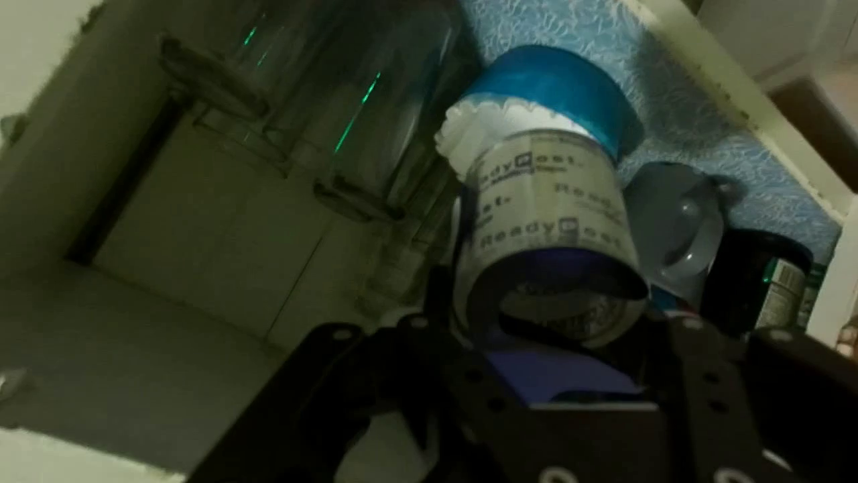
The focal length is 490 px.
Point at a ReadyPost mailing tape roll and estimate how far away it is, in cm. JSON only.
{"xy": [549, 280], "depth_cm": 13.5}
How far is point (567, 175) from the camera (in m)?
0.148
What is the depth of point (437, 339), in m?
0.116
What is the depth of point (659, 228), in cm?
32.1
